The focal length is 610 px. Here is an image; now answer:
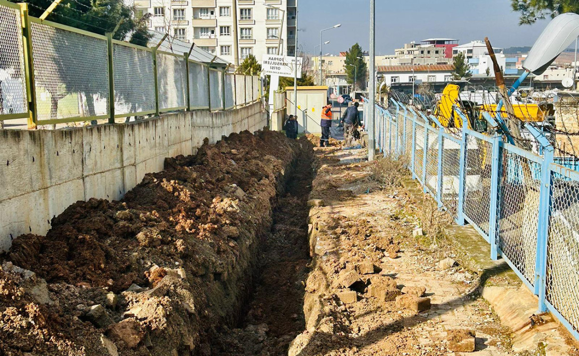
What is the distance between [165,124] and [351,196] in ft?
13.4

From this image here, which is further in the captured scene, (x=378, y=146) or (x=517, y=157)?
(x=378, y=146)

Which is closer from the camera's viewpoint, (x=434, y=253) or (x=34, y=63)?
(x=34, y=63)

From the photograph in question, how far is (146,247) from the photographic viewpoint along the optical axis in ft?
20.8

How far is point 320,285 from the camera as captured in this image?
7.05 metres

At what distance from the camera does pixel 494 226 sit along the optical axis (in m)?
6.43

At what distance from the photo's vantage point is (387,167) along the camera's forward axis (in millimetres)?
13867

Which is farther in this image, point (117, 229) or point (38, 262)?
point (117, 229)

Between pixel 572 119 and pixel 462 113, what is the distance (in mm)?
3895

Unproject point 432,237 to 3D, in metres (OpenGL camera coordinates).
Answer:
(1.93, -0.80, -8.24)

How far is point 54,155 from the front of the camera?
20.4 feet

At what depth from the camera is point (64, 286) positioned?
188 inches

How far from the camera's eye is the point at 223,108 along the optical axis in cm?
1778

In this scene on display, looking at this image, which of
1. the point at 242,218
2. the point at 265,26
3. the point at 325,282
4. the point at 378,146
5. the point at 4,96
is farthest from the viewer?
the point at 265,26

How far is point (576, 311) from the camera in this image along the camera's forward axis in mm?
4320

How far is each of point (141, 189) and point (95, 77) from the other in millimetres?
1624

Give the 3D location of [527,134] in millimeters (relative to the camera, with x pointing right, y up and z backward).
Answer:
(3709, 681, -9523)

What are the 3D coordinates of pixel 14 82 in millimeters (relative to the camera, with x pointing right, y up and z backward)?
(-2657, 920, -5891)

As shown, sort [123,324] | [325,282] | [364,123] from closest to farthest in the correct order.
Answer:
[123,324] < [325,282] < [364,123]

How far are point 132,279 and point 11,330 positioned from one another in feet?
5.91

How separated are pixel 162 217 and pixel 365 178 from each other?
25.0 ft

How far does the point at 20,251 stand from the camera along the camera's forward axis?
514cm

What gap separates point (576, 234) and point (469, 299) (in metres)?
1.96
